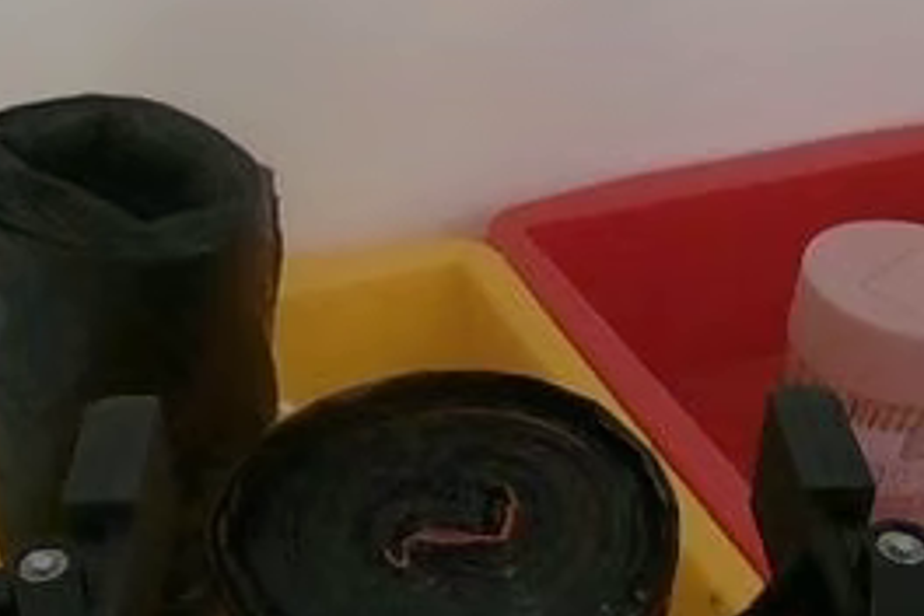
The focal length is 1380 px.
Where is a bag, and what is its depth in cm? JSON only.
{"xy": [442, 568], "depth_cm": 13.4}
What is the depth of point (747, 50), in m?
0.400
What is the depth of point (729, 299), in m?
0.418
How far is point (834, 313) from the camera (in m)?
0.332
